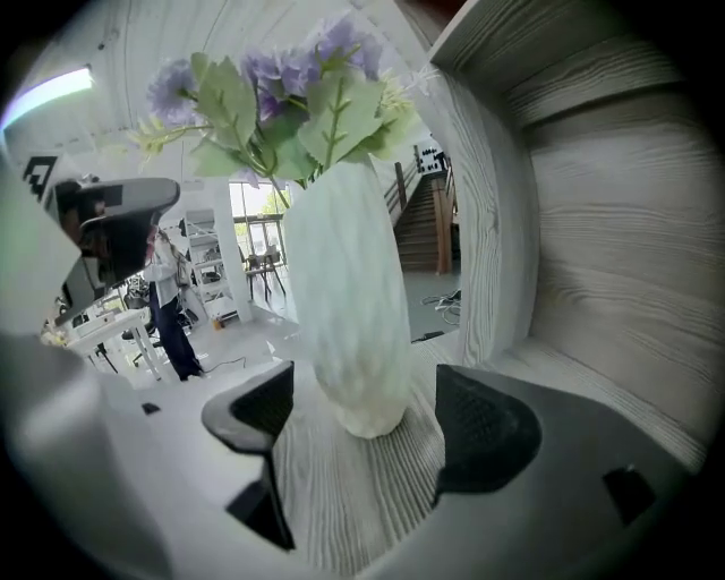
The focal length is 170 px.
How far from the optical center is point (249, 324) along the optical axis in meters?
2.156

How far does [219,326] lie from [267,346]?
1.323 metres

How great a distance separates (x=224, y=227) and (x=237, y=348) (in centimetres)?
168.5

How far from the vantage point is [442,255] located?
2.162 metres

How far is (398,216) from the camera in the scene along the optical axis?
3817 mm

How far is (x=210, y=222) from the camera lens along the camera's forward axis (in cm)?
245.6

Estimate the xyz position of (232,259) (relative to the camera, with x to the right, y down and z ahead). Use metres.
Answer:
(-1.882, -0.384, 2.106)

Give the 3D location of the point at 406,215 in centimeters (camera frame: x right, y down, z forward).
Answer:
(98.6, -163.2, 371.2)

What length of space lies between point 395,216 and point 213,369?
4.096m

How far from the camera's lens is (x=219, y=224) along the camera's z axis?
191.8 centimetres

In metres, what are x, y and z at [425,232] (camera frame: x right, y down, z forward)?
(1.160, -1.007, 3.016)

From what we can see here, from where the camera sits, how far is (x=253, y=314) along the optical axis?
2.328m

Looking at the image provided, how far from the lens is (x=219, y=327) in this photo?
210.3 centimetres

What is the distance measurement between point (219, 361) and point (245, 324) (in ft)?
3.078

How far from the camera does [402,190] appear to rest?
3.882 m

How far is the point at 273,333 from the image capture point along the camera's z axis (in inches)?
71.46
